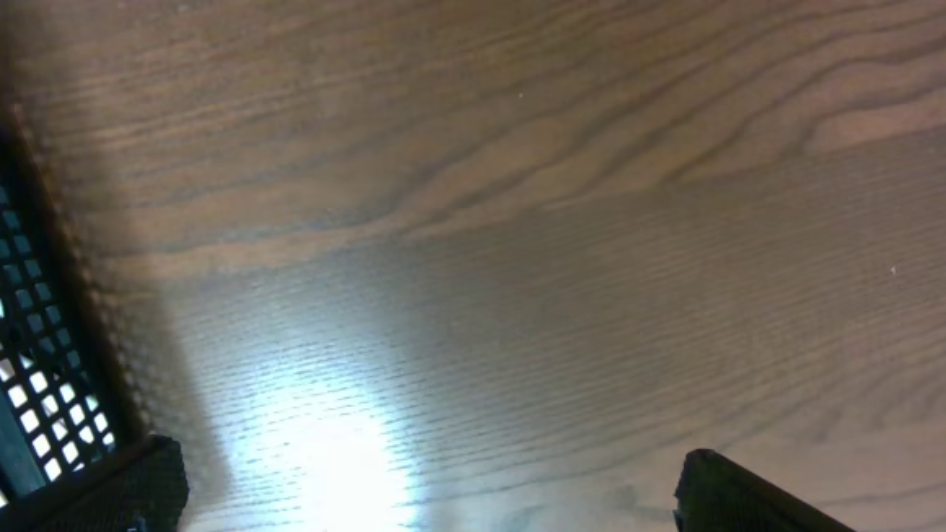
Still short of the black basket at (43, 409) after the jaws advance 70 millimetres straight ahead? (yes/no) yes
How far left/right must the TCP travel to sit in line with the black basket at (43, 409)? left: 179 millimetres
